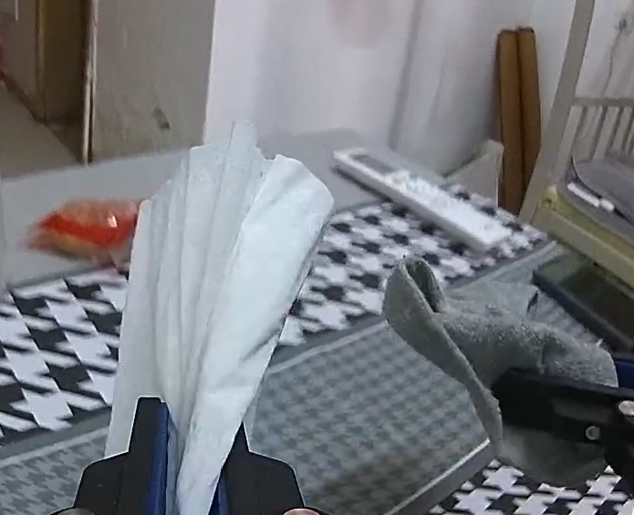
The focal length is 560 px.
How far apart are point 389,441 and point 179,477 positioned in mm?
200

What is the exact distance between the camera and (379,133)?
189.1cm

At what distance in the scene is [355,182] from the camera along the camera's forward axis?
54.5cm

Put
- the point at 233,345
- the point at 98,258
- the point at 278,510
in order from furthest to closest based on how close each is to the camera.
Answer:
the point at 98,258, the point at 233,345, the point at 278,510

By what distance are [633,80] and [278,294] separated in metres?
2.369

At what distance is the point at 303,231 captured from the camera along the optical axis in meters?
0.139

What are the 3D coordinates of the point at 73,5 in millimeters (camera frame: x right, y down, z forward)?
(-1106, -1233, 2311)

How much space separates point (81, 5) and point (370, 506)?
2719mm

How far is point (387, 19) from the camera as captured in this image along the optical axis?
5.433ft

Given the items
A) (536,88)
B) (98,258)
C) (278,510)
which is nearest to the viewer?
(278,510)

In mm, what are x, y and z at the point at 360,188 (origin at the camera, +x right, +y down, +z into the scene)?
(43, -66, 538)

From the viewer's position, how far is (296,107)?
1.588 metres

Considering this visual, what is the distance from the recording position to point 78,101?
256.4 centimetres

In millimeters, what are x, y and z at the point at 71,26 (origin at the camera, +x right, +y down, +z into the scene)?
(-1132, -1136, 2360)

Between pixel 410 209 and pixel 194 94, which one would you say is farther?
pixel 194 94

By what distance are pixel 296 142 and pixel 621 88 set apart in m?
1.983

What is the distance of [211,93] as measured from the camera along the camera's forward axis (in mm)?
1382

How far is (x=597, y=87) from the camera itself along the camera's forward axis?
2073 mm

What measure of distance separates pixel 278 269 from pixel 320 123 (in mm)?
1616

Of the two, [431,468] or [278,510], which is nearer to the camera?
[278,510]

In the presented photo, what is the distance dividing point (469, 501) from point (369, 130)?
169.2cm

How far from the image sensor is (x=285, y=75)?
1506 mm

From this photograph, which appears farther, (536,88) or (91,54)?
(536,88)
